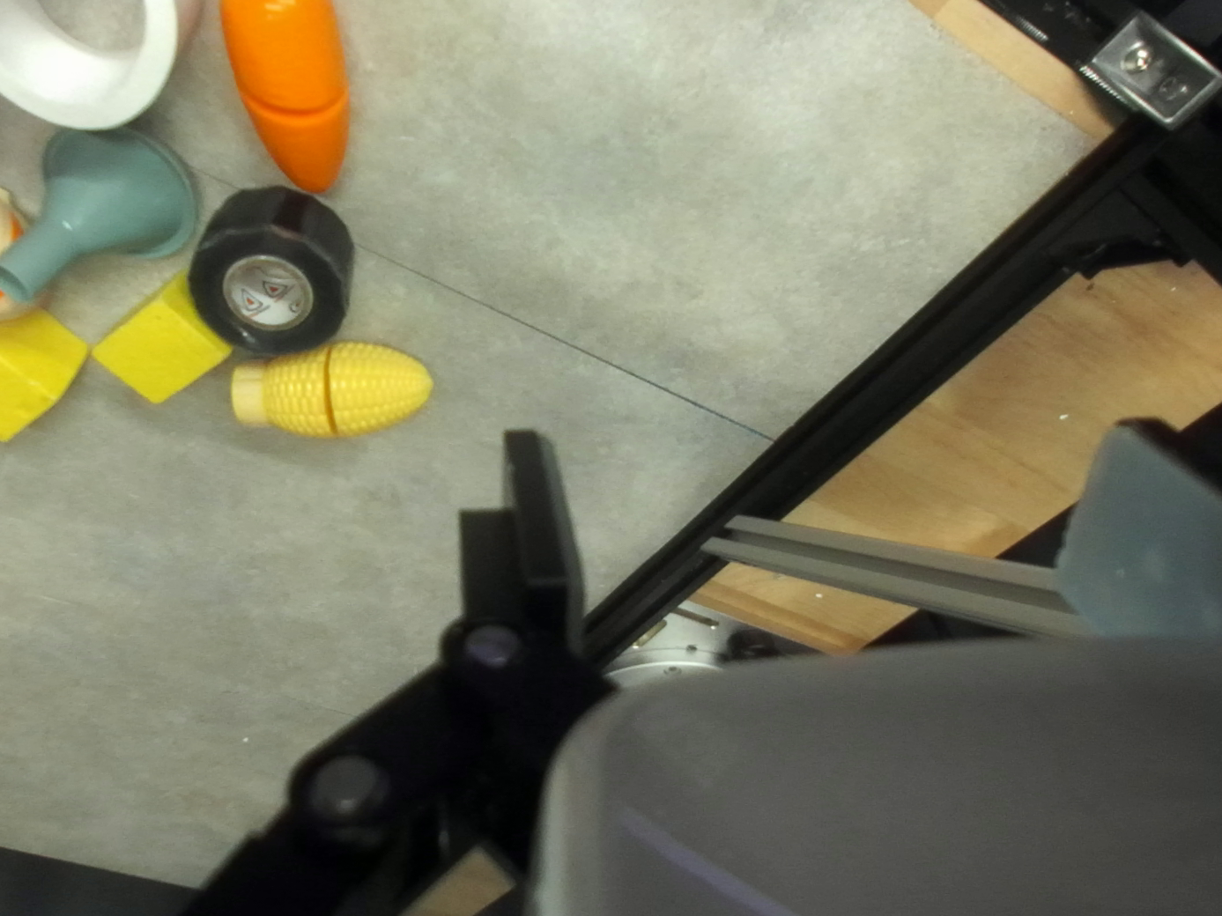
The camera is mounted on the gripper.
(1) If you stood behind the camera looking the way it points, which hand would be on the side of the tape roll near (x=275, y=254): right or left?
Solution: left
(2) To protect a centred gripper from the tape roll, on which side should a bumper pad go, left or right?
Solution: left
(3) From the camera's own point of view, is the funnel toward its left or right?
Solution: left
